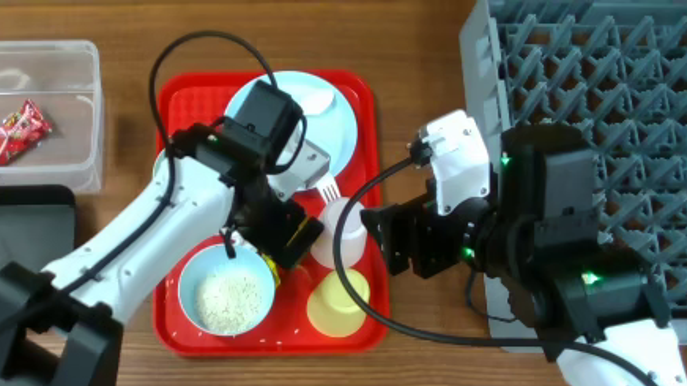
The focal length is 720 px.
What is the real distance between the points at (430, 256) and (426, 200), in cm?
4.9
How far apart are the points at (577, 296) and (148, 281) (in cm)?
29.8
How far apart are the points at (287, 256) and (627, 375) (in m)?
0.396
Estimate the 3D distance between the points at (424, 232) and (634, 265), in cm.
17.7
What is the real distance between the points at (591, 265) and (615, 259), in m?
0.018
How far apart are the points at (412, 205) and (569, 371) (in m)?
0.204
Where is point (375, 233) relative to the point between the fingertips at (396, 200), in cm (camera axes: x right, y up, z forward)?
-2.7, -3.6, -3.3
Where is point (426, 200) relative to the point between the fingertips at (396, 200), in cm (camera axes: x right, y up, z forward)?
0.7, -1.1, -9.3
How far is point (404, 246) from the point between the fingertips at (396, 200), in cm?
9.4
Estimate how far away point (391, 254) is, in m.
0.649
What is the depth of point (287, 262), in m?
0.787
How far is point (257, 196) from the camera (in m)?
0.655
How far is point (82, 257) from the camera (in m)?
0.503
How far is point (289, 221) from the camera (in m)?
0.772
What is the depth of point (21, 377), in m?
0.496
